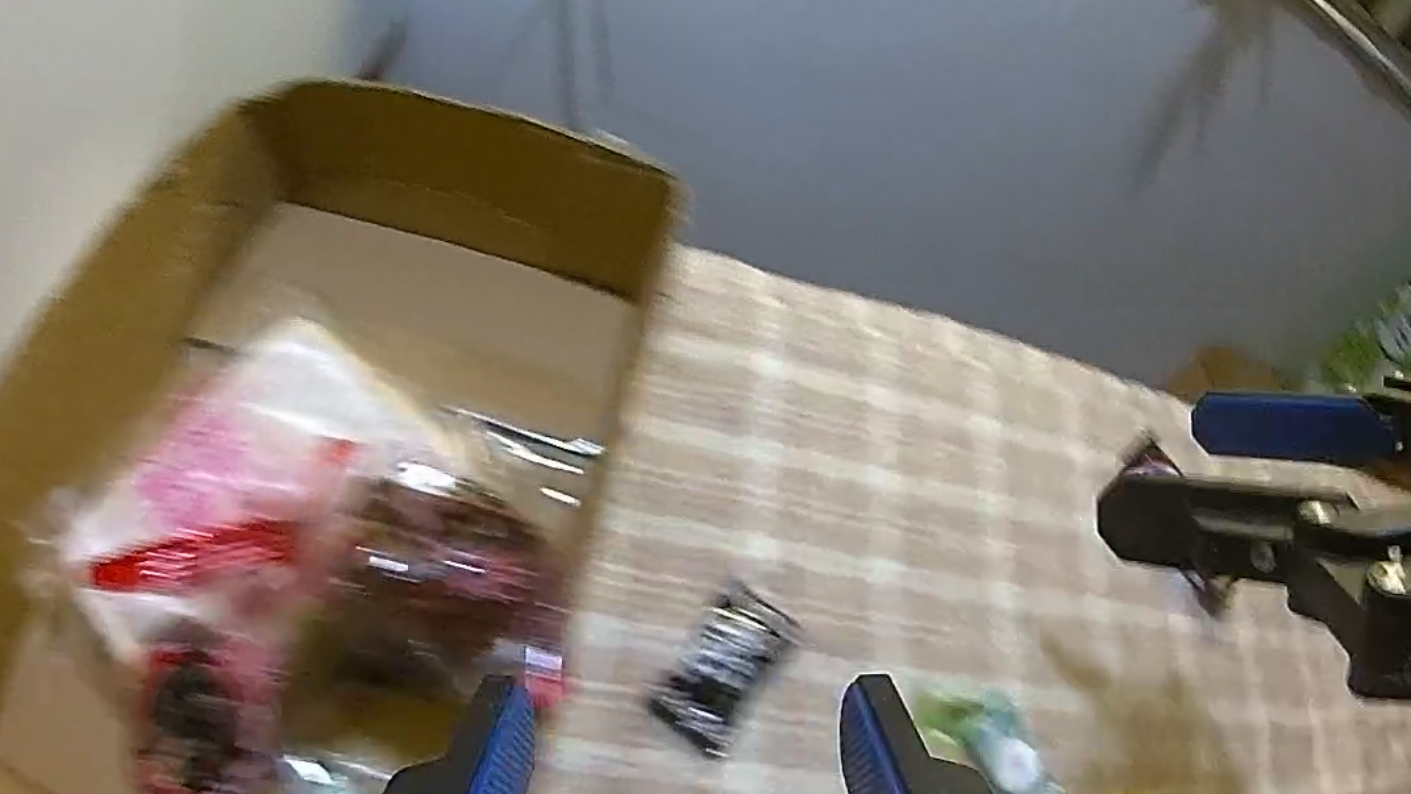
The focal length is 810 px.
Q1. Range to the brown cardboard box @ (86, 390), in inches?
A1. 7.7 inches

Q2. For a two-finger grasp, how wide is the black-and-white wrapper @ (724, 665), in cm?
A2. 2.6 centimetres

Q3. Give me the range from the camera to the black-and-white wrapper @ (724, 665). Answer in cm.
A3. 23.4 centimetres

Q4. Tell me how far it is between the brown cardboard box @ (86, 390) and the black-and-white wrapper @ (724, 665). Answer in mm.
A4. 214 millimetres

